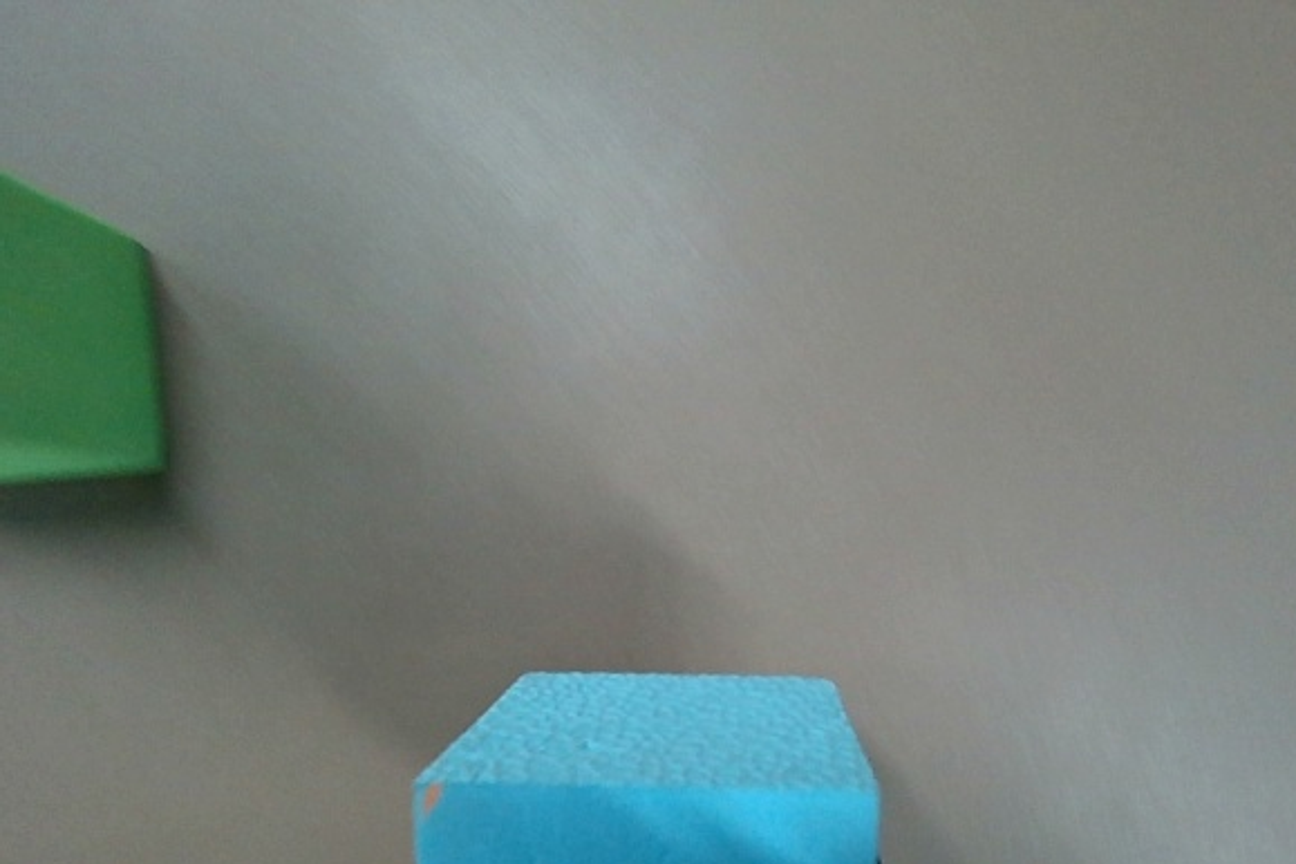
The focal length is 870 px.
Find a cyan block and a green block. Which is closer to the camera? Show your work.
Cyan block: at (650, 844), depth ≈ 10.8 cm
Green block: at (81, 412), depth ≈ 20.2 cm
Depths: 10.8 < 20.2
Closer: cyan block
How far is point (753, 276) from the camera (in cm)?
22.0
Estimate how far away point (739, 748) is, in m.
0.12
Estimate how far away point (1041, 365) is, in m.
0.22
